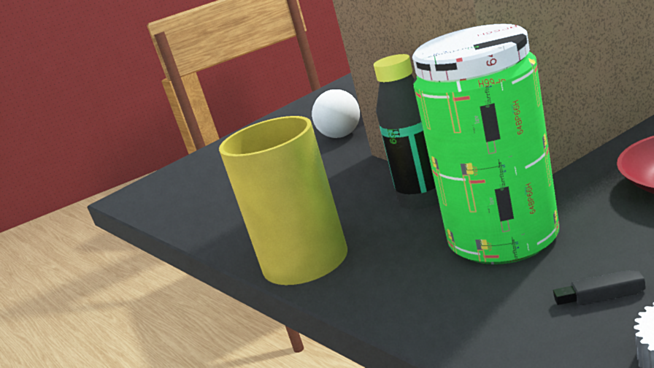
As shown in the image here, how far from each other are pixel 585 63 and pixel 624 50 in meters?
0.050

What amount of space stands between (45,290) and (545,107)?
2301 mm

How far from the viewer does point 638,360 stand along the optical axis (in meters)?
0.354

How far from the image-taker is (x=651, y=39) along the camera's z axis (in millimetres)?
601

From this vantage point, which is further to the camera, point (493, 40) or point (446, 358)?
point (493, 40)

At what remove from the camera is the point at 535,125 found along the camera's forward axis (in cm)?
43.6

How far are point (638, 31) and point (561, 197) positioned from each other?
0.179m

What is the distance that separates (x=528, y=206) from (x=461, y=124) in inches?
3.00

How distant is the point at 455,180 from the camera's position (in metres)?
0.452

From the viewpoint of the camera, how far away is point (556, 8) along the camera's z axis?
53.2cm

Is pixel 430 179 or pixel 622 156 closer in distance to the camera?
pixel 622 156

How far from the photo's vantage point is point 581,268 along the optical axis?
0.445 metres

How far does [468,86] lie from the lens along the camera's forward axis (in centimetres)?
41.6

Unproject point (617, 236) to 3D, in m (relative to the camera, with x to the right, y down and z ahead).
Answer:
(0.204, 0.037, 0.467)

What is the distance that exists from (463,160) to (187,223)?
34.4 cm

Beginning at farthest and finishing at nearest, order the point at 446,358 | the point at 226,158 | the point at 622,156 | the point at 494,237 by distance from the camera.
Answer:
1. the point at 622,156
2. the point at 226,158
3. the point at 494,237
4. the point at 446,358

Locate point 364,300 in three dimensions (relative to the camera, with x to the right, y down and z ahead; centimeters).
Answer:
(2.7, 8.3, 47.7)

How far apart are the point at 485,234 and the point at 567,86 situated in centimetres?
17.9

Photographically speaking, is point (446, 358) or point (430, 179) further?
point (430, 179)

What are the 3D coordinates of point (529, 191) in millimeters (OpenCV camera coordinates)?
(136, 5, 446)

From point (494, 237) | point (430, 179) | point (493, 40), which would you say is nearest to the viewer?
point (493, 40)

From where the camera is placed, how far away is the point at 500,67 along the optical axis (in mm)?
413

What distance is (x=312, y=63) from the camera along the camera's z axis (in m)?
1.930
